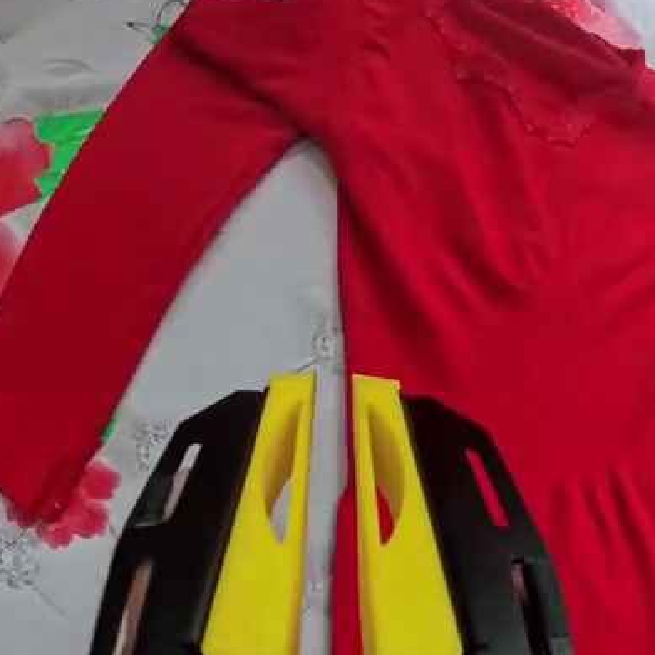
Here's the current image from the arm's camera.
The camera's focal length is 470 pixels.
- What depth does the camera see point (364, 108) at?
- 28.4 cm
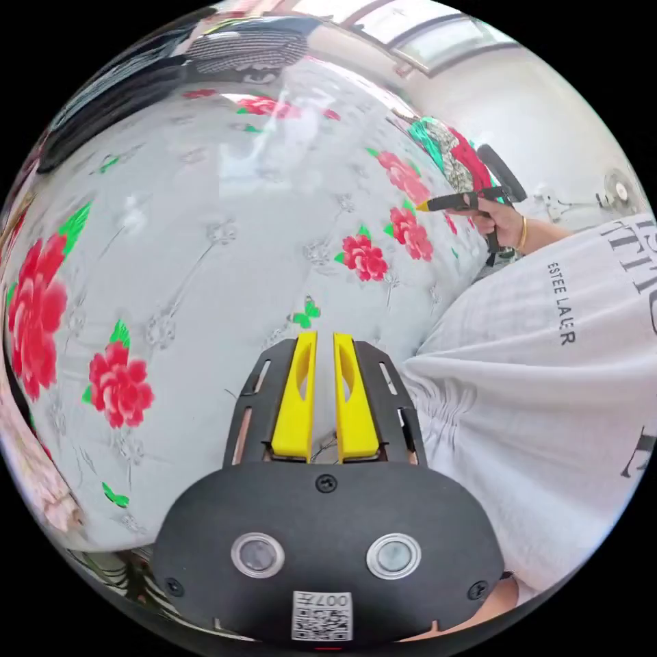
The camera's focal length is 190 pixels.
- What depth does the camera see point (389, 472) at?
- 4.7 cm
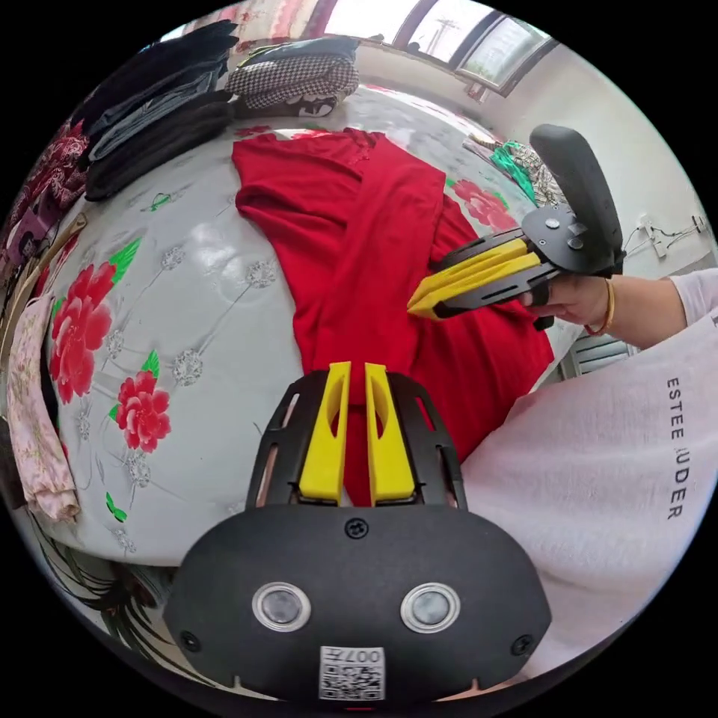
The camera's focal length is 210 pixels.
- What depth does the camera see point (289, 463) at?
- 6.7 cm
